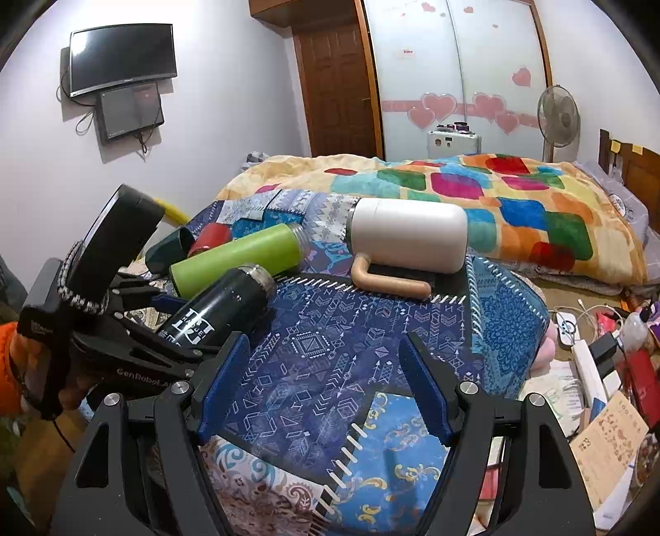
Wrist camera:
Prompt: Tell me which of the point at (384, 184) and the point at (514, 129) is more distant from the lens. Answer in a sentence.
Response: Of the point at (384, 184) and the point at (514, 129), the more distant from the viewpoint is the point at (514, 129).

Prompt: For this image, determine the depth of the point at (243, 164). Answer in a sentence.
Response: The scene depth at the point at (243, 164) is 1835 mm.

Prompt: How far does the camera sit from the point at (339, 304)? Answer in a sentence.
Response: The distance from the camera to the point at (339, 304) is 271 mm.

Prompt: How far into the scene is the point at (471, 142), counting from the camera? Answer in a sentence.
Response: In this image, the depth of the point at (471, 142) is roughly 1279 mm.

